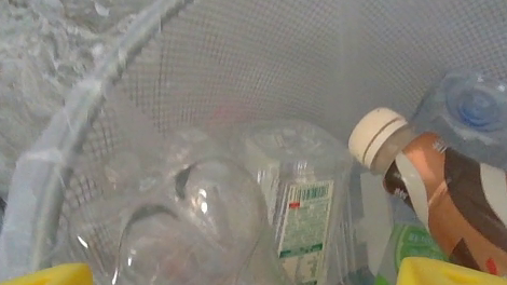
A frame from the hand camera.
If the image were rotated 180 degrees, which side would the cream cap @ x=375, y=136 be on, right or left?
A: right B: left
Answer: B
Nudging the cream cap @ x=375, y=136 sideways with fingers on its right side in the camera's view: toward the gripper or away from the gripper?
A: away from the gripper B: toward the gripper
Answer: B
